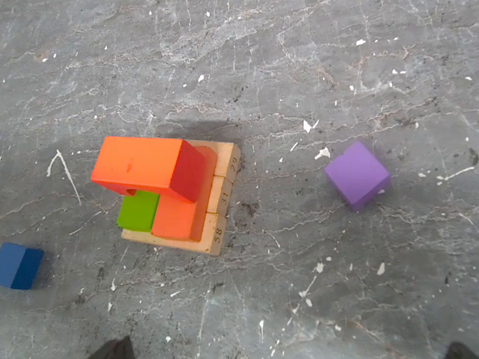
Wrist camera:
1. With the camera's leftward direction counted as positive, is the sideways correction the gripper needs to line up with the blue block at pixel 15,266 positive or negative?
Options: positive | negative
positive
2. Does nudging the orange bar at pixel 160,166 toward the right edge of the picture mean closing in on the blue block at pixel 15,266 sideways?
Options: yes | no
no
3. Which side of the orange bar do I nudge, right or left, so it ends up farther from the middle of the image?
Options: left | right
right
4. Which image half, left or right, should the arm drop a lid in so it shares a side with the purple cube at pixel 356,172?
Options: left | right
right
5. If a rail moved the gripper sideways until it reached the purple cube at pixel 356,172, would it carry the gripper right or left in the camera image?
Options: left | right
right
